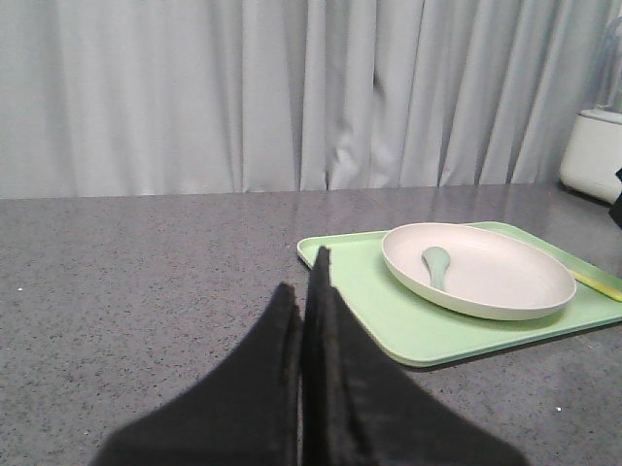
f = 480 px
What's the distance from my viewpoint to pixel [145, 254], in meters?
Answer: Approximately 0.592 m.
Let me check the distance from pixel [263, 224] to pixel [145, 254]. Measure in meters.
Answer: Approximately 0.186 m.
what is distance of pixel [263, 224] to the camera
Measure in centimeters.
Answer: Approximately 71.6 cm.
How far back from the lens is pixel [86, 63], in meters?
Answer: Approximately 0.697 m.
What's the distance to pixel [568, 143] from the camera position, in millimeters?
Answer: Approximately 1065 mm.
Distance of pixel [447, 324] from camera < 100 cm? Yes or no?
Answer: Yes.
